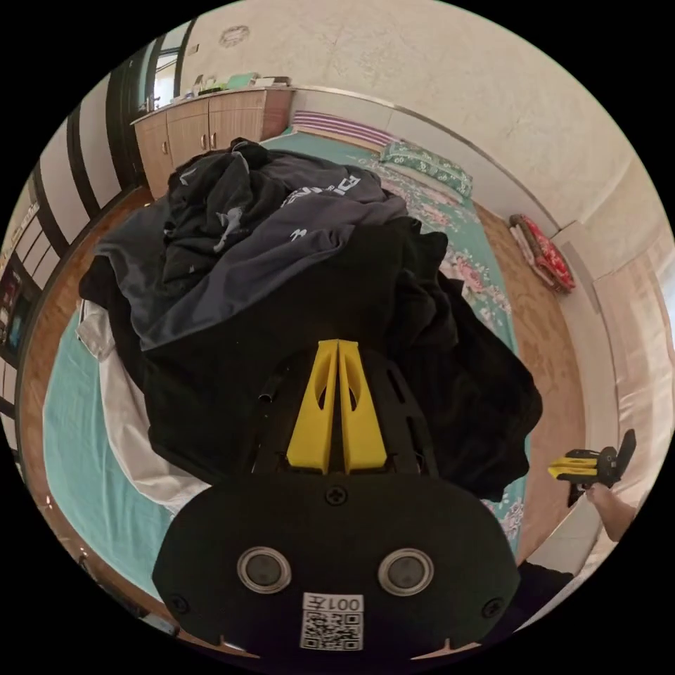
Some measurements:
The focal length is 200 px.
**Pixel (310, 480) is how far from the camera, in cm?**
5.1 centimetres from the camera.

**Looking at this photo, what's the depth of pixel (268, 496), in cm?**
It's roughly 4.5 centimetres from the lens.

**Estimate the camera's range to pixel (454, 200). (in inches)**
Roughly 44.9 inches.

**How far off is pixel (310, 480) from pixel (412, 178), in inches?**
Just about 68.0 inches.

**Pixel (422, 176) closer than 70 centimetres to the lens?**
nope

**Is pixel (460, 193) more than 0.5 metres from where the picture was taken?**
yep

